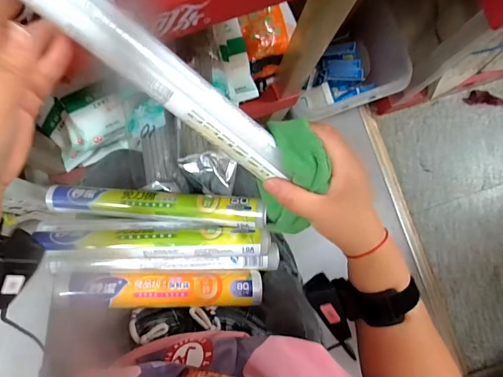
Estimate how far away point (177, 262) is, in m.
0.449
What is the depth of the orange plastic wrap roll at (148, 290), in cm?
45.4
